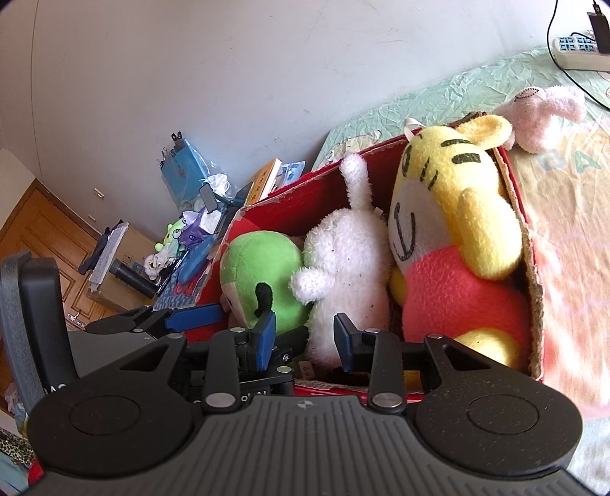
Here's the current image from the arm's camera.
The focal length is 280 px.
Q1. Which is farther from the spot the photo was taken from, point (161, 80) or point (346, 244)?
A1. point (161, 80)

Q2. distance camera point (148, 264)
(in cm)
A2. 100.9 cm

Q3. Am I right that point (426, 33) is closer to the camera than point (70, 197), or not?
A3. yes

